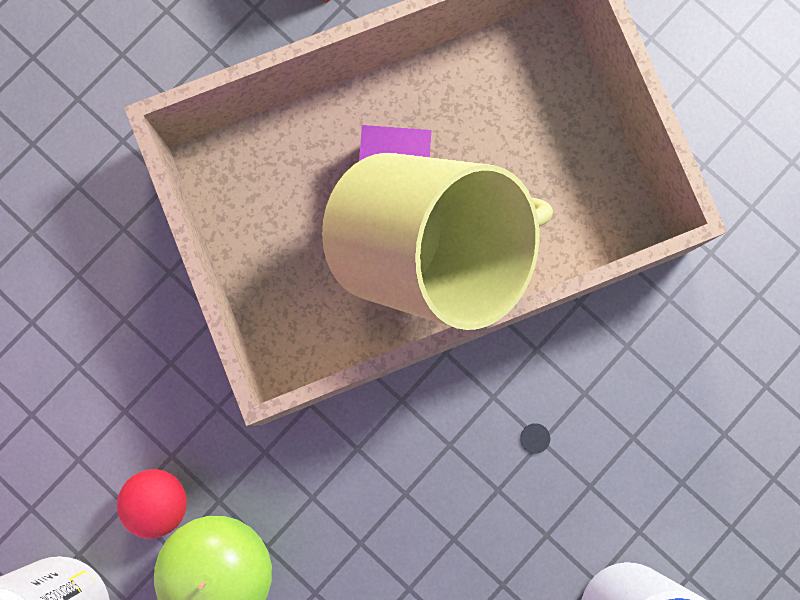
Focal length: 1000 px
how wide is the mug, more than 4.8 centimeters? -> yes
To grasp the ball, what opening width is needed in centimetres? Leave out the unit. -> 4.0
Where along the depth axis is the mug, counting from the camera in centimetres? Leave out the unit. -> 60.9
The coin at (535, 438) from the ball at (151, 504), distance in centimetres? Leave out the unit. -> 24.1
